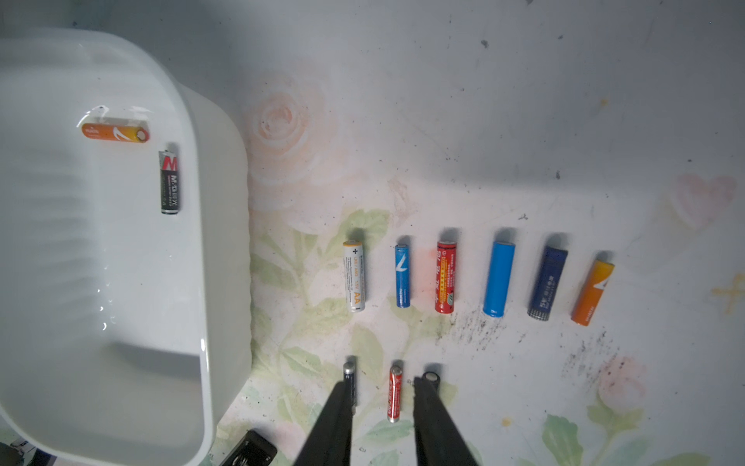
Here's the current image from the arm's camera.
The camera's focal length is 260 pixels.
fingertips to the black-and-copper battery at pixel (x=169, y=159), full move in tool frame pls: left by 0.152 m, up by 0.052 m and forward by 0.132 m
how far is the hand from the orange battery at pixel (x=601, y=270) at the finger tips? 0.172 m
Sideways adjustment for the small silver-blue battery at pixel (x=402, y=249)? right by 0.018 m
